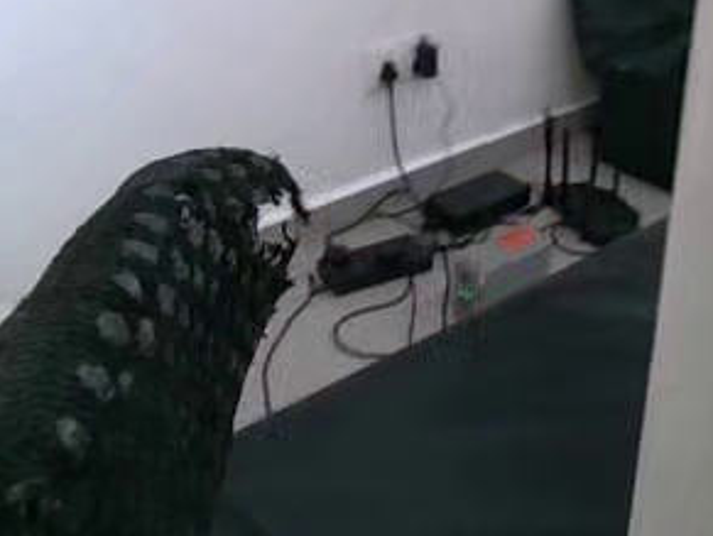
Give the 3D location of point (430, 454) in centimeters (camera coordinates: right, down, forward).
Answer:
(2.6, 6.3, 34.6)

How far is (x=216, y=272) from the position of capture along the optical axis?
0.09 metres

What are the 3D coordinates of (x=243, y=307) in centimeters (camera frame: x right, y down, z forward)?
(-1.0, 0.4, 9.7)

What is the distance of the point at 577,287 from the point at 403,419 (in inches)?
4.27

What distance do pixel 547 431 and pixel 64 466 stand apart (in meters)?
0.29

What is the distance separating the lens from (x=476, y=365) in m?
0.38

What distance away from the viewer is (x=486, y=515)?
0.32 meters

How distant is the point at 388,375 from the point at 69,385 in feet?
1.03

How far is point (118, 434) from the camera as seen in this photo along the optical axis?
2.89 inches

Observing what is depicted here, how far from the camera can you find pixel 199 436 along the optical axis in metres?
0.08

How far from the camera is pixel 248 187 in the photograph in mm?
102

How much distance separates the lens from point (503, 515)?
12.61 inches

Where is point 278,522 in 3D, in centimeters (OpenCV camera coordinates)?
(-2.3, 7.8, 32.5)

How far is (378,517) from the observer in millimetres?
324

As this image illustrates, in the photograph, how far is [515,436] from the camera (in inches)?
13.76
